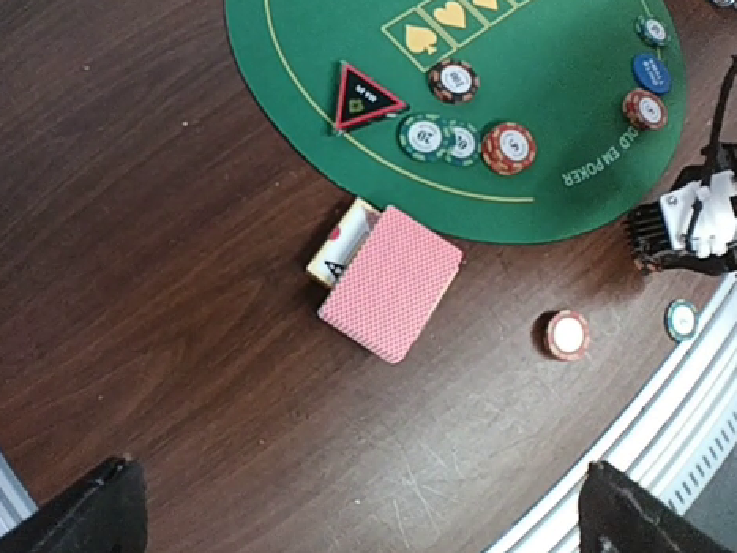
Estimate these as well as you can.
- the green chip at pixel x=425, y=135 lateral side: right
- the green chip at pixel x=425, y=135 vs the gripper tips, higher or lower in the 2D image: higher
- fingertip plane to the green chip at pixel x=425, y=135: 34.7 cm
